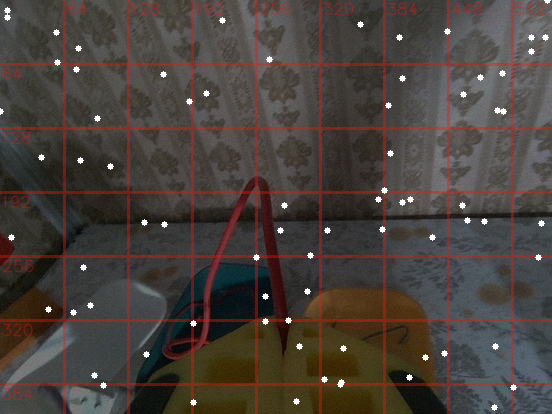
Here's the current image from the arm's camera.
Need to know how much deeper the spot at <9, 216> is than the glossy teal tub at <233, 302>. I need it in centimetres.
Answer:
Approximately 17.1 centimeters.
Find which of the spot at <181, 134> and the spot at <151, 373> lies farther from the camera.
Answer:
The spot at <181, 134> is further.
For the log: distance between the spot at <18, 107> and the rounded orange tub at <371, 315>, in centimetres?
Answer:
Just about 79.6 centimeters.
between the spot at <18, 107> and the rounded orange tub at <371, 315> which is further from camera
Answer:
The spot at <18, 107> is the more distant one.
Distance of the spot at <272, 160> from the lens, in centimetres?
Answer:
Roughly 65.6 centimeters from the viewpoint.
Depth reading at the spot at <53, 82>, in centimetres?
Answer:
That's 63.5 centimeters.
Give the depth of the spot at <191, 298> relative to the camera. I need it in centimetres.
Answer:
Roughly 55.6 centimeters from the viewpoint.
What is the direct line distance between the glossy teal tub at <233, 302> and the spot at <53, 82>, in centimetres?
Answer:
Around 53.6 centimeters.
